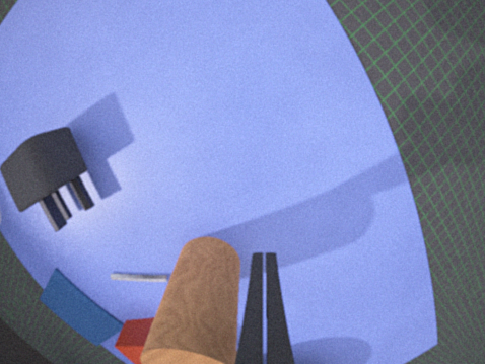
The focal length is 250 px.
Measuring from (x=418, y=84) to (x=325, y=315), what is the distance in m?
0.16

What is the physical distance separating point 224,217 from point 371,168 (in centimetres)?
7.9

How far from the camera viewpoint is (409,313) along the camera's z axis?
0.16m

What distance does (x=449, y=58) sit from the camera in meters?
0.09

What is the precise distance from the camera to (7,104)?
11.0 centimetres

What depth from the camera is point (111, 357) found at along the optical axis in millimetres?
195

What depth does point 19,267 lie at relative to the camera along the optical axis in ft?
0.53

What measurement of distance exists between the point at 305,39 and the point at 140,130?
8.9cm

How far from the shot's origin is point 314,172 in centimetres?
11.7

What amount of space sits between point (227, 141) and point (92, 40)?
9.0cm

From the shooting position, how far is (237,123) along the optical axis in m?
0.11

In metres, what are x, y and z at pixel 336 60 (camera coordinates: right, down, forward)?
(0.042, -0.056, 0.099)

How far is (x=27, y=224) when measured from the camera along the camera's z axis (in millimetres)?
140

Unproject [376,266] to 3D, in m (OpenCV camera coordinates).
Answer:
(0.084, 0.055, 0.137)

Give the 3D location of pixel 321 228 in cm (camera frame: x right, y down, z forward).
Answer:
(4.2, 2.5, 12.8)

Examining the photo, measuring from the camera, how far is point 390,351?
0.18 meters
